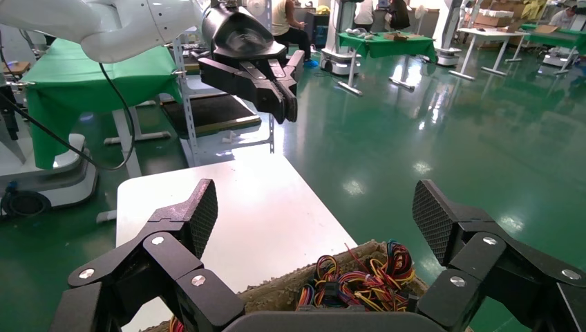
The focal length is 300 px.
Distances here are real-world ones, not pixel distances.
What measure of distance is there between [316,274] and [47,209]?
2.111m

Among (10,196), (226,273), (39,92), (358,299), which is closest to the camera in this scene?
(358,299)

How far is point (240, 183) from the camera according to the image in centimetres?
105.7

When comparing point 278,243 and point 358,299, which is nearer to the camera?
point 358,299

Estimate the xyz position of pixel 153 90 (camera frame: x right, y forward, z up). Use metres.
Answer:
(-0.650, 1.380, 0.361)

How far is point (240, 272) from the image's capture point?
29.42 inches

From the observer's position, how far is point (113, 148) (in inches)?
102.03

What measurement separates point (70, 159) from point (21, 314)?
83.3 centimetres

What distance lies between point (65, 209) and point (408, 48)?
3064 millimetres

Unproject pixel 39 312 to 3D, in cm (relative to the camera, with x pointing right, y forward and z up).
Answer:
(-117.6, 137.4, -66.0)

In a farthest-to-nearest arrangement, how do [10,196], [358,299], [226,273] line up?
[10,196], [226,273], [358,299]

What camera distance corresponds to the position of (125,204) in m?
0.938

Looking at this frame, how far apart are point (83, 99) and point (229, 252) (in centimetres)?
103.3

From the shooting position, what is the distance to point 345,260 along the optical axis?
1.363 ft

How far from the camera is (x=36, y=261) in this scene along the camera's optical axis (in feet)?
5.266

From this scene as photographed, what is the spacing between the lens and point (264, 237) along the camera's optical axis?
2.775 feet

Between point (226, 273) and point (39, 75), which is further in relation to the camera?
point (39, 75)

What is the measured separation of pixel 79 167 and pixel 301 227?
168.7cm

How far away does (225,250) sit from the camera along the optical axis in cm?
80.6

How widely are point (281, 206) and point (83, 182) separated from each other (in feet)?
5.208

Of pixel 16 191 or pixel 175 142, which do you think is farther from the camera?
pixel 175 142

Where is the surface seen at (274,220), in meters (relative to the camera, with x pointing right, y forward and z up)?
(-0.061, 0.903, -0.154)

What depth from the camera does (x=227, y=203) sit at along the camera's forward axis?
965 mm
